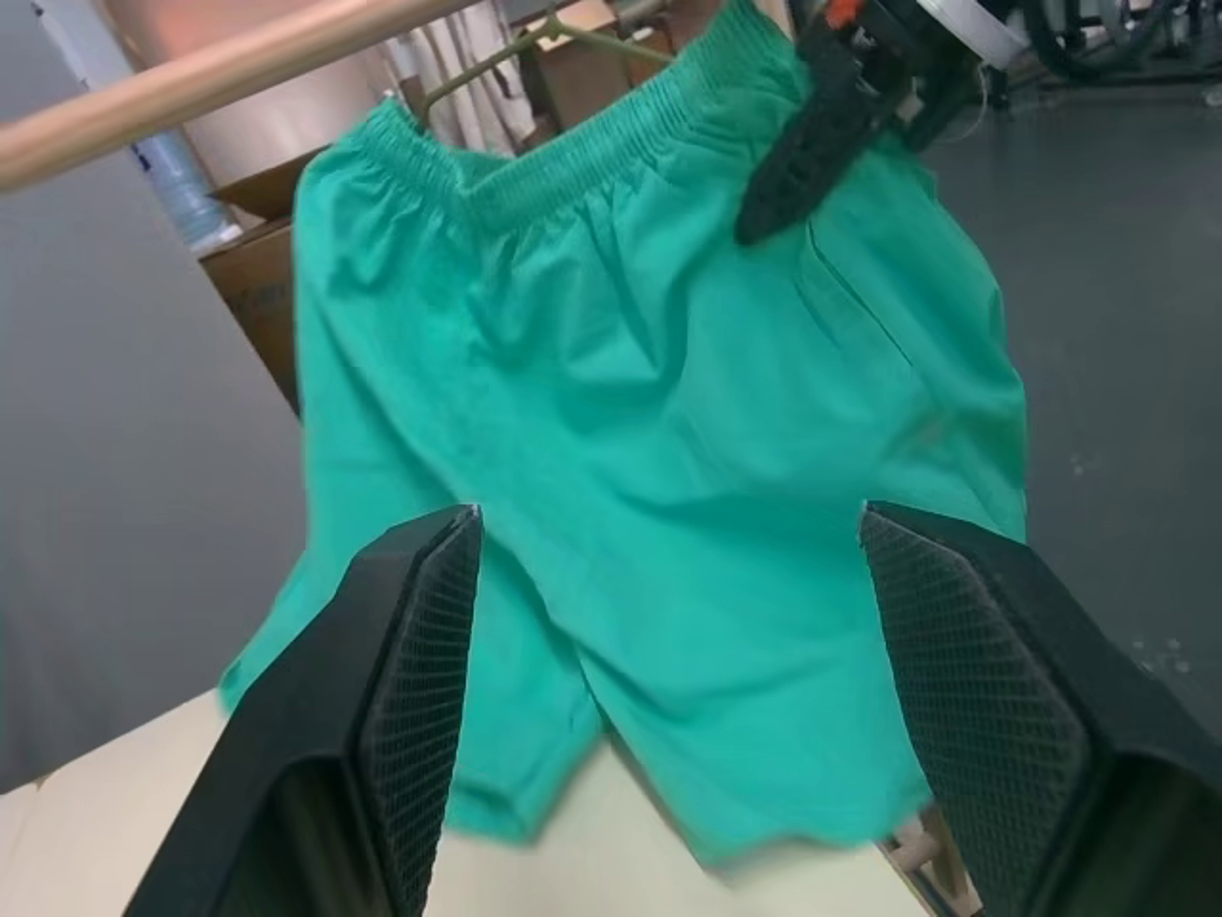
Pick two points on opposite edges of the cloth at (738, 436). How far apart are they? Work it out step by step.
Real size ≈ 30.7 cm
Endpoints: (300, 369), (1023, 481)
Apparent size = √((1023 - 300)² + (481 - 369)²) = 732 px
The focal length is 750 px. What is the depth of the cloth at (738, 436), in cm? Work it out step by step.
Distance = focal length × real size / apparent size = 750 × 30.7 / 732 = 31.5 cm
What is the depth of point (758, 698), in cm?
29.8
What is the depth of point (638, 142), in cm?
30.7
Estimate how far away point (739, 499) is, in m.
0.32
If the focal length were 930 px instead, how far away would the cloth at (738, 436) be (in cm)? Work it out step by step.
Distance = focal length × real size / apparent size = 930 × 30.7 / 732 = 39.0 cm
